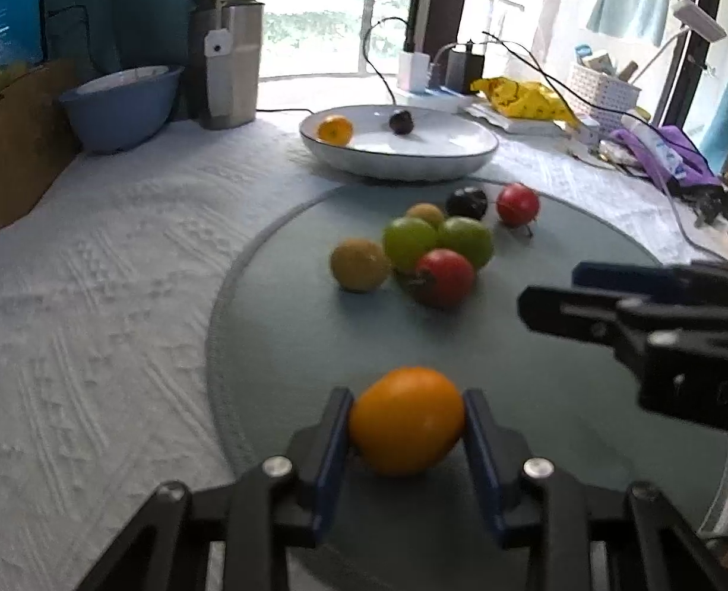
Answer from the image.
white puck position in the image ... Not in view.
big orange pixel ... (407, 419)
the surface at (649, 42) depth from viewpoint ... 90.2 centimetres.
